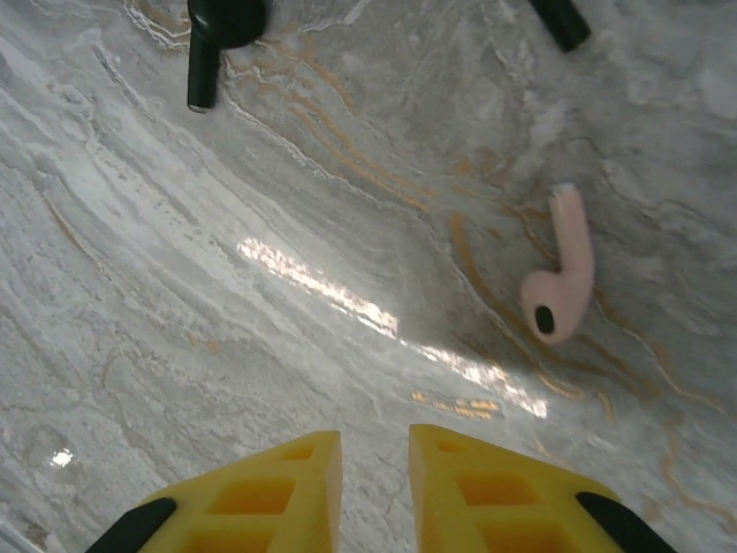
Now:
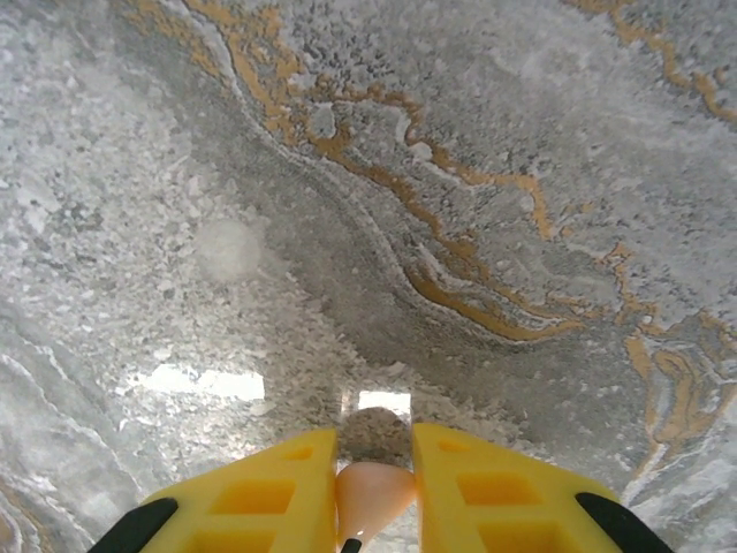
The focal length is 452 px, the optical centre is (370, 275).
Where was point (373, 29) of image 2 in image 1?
out of view
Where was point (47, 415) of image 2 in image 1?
out of view
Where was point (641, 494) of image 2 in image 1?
out of view
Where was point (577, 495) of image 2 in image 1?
on the gripper
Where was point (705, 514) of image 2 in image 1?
out of view
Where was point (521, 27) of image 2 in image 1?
out of view
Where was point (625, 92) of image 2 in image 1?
out of view
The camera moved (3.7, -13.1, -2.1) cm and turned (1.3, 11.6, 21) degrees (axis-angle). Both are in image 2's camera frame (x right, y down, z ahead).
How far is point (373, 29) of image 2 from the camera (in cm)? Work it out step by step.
In image 1: out of view, so can't triangulate
Depth by eye ~ 6.9 cm
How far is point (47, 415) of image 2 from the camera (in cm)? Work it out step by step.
In image 1: out of view, so can't triangulate
Depth by eye ~ 9.6 cm
